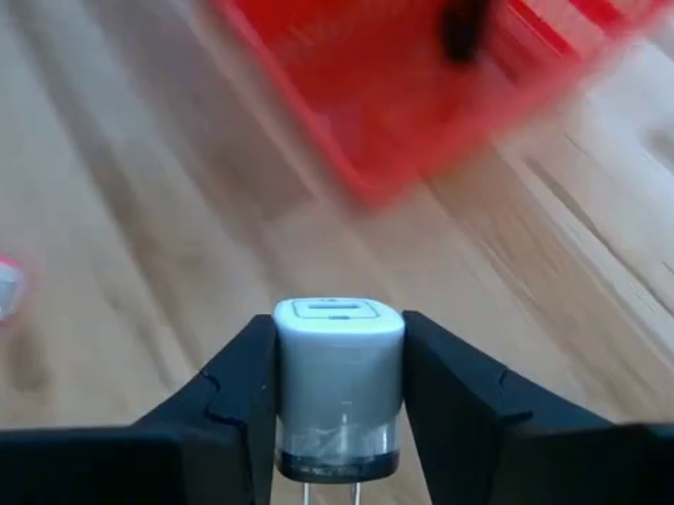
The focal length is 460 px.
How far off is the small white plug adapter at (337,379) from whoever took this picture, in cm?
9.6
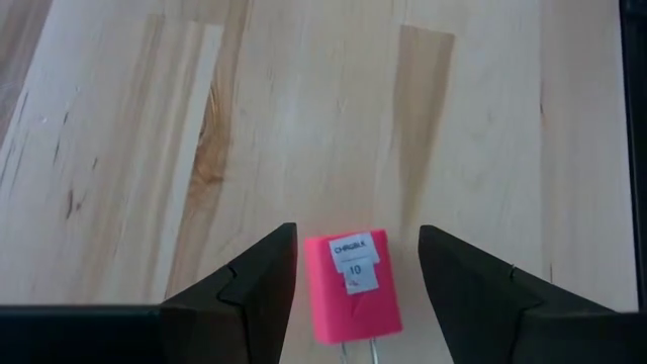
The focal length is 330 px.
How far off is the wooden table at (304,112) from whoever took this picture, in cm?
16.9
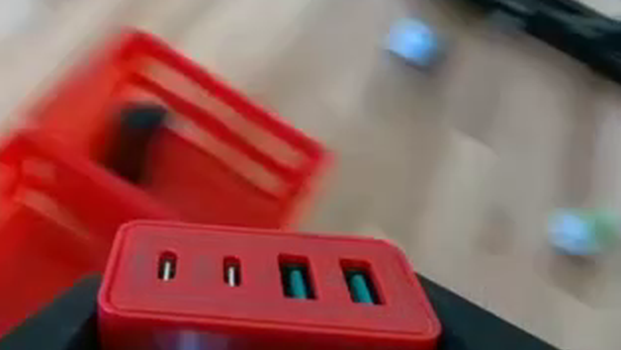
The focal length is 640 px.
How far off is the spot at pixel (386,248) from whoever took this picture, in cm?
10.3
